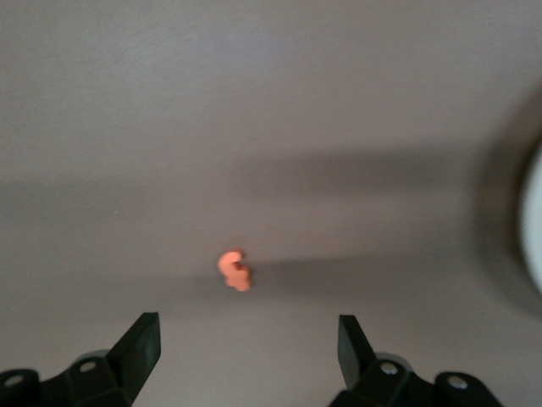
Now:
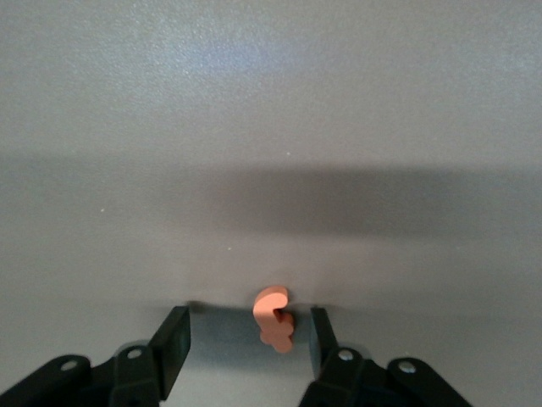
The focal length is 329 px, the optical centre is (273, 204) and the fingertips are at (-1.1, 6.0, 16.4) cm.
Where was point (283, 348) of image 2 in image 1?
[242, 287]
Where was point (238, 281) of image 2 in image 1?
[205, 248]
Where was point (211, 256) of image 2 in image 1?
[184, 235]
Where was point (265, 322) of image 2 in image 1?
[227, 272]
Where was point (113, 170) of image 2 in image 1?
[106, 178]
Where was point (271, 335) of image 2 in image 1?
[232, 280]
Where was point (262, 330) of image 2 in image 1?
[225, 277]
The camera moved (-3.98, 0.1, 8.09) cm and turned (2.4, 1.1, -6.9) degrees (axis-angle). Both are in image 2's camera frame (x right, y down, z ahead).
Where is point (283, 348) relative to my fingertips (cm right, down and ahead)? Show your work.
Same point in image 1: (242, 287)
Lens distortion: small
Without the rotation = (242, 287) rotated by (-2.4, -1.1, 6.9) degrees = (225, 297)
Disparity in x = 225 - 283 = -58 px
Pixels from centre = 225 - 273 = -48 px
Depth = (focal length × move right - pixels from centre × move ahead) / disparity = (329 × (-3.98) - (-48) × 8.09) / (-58) = (-1309.42 - (-388.32)) / (-58) = -921.1 / (-58) = 15.9 cm
Right of the camera = (x - centre x) × depth / focal length = (283 - 273) × 15.9 / 329 = 0.5 cm
Down from the camera = (y - centre y) × depth / focal length = (348 - 204) × 15.9 / 329 = 7.0 cm
Offset = (right, down, depth) - fingertips = (0.5, 7.0, 15.9) - (-1.1, 6.0, 16.4) = (1.6, 1.0, -0.5) cm
Between the fingers? yes
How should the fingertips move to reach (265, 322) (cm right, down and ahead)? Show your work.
Same point in image 1: (227, 272)
Lens distortion: small
Without the rotation = (227, 272) rotated by (-2.4, -1.1, 6.9) degrees = (211, 280)
Disparity in x = 211 - 265 = -54 px
Pixels from centre = 211 - 273 = -62 px
Depth = (focal length × move right - pixels from centre × move ahead) / disparity = (329 × (-3.98) - (-62) × 8.09) / (-54) = (-1309.42 - (-501.58)) / (-54) = -807.84 / (-54) = 15.0 cm
Right of the camera = (x - centre x) × depth / focal length = (265 - 273) × 15.0 / 329 = -0.4 cm
Down from the camera = (y - centre y) × depth / focal length = (322 - 204) × 15.0 / 329 = 5.4 cm
Offset = (right, down, depth) - fingertips = (-0.4, 5.4, 15.0) - (-1.1, 6.0, 16.4) = (0.7, -0.6, -1.4) cm
Between the fingers? yes
